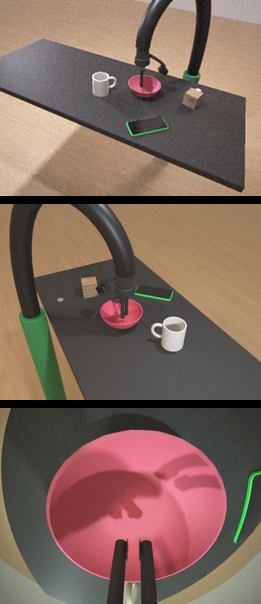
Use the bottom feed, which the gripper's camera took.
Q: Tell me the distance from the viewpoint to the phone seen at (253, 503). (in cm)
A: 11.1 cm
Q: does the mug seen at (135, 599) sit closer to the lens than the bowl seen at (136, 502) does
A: No
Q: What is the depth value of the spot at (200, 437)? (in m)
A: 0.084 m
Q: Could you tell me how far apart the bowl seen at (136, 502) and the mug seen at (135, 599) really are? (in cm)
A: 17.7 cm
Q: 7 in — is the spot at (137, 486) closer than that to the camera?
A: Yes
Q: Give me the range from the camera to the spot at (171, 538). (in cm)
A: 12.6 cm
